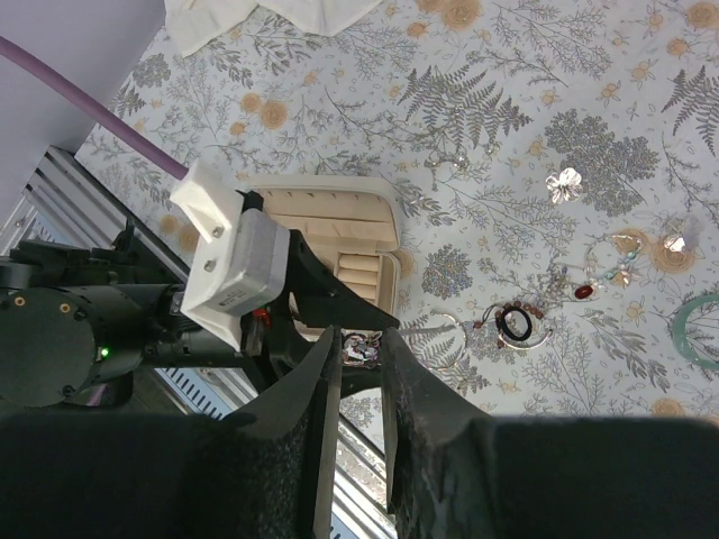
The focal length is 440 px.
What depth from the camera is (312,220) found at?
49.3cm

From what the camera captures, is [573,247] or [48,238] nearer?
[573,247]

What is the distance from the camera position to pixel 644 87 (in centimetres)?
46.6

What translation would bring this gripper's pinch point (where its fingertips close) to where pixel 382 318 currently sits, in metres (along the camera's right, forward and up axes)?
(0.015, 0.182, -0.014)

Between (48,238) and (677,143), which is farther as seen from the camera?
(48,238)

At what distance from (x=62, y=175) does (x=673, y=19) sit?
0.83 metres

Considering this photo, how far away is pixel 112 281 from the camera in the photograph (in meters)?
0.31

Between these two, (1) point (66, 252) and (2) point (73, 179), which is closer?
(1) point (66, 252)

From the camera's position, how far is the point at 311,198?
0.46 meters

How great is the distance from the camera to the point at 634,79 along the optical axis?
0.47 m

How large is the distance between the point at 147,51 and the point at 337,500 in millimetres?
678

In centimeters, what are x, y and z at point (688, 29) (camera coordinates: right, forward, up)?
(34.2, 45.9, 25.8)

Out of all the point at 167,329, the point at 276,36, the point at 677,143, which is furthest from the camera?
the point at 276,36

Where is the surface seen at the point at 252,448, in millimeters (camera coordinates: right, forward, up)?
(-11, 43, -17)

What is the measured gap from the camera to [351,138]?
55.0 centimetres

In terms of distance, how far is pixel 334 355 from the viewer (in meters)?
0.12

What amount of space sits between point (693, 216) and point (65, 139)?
861 mm

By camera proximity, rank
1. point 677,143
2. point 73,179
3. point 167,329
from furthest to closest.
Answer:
1. point 73,179
2. point 677,143
3. point 167,329

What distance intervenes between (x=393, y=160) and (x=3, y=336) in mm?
424

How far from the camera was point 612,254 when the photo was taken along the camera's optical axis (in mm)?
462

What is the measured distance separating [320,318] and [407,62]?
1.223ft

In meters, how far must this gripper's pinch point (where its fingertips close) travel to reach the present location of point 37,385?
0.16

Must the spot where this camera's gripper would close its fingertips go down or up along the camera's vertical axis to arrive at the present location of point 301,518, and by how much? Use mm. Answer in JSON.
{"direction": "down", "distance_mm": 19}

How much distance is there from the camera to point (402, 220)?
0.53 metres

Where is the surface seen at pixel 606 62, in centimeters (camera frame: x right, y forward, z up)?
(26.6, 47.8, 23.3)

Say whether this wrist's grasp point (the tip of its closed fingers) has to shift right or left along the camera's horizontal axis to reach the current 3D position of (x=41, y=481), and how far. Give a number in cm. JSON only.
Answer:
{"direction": "left", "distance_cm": 2.2}

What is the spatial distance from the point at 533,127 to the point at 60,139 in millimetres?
698
